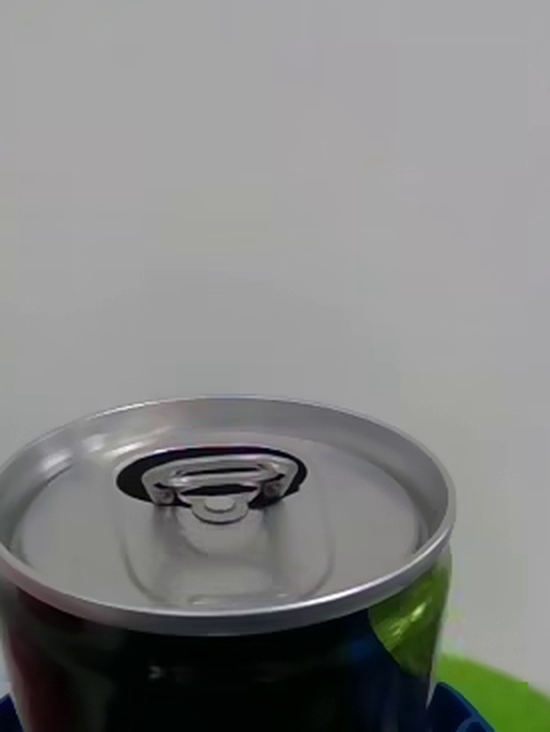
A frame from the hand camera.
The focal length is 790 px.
Give me the direct distance from pixel (403, 101) to pixel (181, 5). [cm]
12.3 centimeters
Give me the depth of pixel (181, 5). [cm]
30.5 centimeters
Please compute the straight-line distance between pixel (17, 429) and pixel (37, 89). [cm]
12.4 centimeters
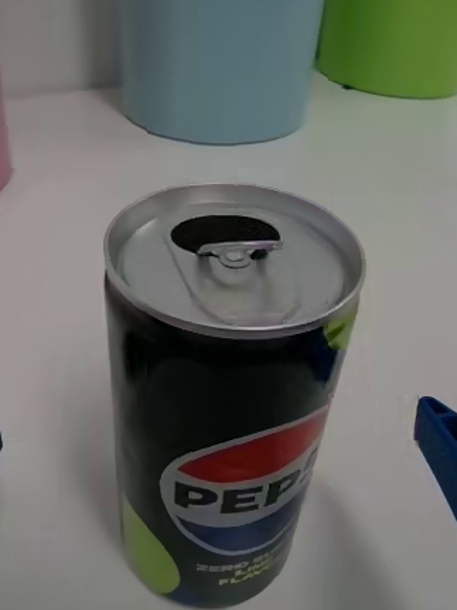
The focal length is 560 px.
Give me the direct distance from pixel (217, 368) to the can at (231, 401). [cm]
0.8 centimeters
Give me the depth of the can at (231, 401). [cm]
10.1 centimeters
Please compute the straight-line distance between pixel (426, 440) and pixel (31, 321). [cm]
17.1 centimeters
